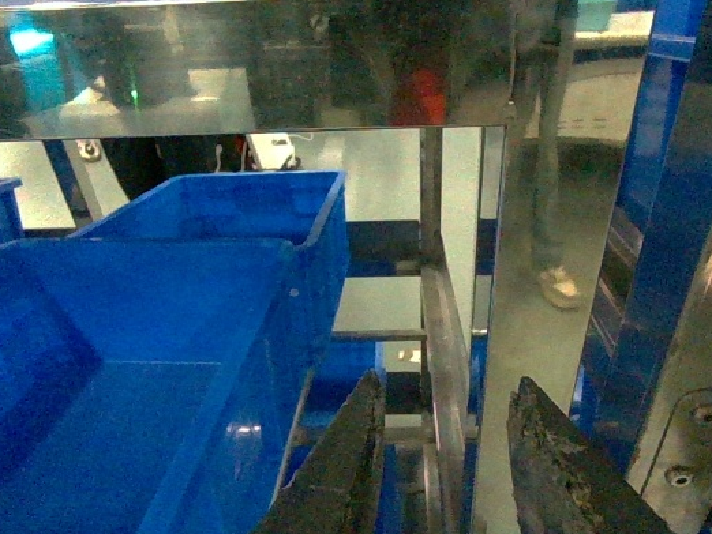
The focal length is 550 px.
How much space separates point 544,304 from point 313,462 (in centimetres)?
13.5

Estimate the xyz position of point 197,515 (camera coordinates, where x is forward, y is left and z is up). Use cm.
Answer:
(31.8, 9.0, -14.2)

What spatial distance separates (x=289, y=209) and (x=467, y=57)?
83.8cm

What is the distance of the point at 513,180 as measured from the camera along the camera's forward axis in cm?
16.3

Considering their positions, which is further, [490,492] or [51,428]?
[51,428]

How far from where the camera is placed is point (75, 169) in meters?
0.975

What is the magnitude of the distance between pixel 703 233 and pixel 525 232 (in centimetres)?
9.1

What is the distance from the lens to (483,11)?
0.450ft

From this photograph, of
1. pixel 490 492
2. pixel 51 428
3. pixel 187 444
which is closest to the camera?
pixel 490 492

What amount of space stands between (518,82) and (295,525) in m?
0.125

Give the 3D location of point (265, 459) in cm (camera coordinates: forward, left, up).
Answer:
(47.9, 7.7, -16.7)

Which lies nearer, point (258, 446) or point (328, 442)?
point (328, 442)

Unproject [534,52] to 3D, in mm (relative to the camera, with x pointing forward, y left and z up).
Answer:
(141, -47, 57)

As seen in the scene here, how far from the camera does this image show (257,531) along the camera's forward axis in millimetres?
66

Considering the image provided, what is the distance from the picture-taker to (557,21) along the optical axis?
137 millimetres

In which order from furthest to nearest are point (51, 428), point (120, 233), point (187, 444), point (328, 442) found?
1. point (120, 233)
2. point (51, 428)
3. point (187, 444)
4. point (328, 442)

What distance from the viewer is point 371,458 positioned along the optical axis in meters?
0.080

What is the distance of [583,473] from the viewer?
71 millimetres

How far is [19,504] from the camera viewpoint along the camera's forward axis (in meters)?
0.504

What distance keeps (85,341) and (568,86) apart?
661mm

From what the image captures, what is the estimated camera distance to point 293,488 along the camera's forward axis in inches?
2.81

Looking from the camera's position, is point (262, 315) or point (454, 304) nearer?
point (262, 315)

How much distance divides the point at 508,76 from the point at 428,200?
825 millimetres
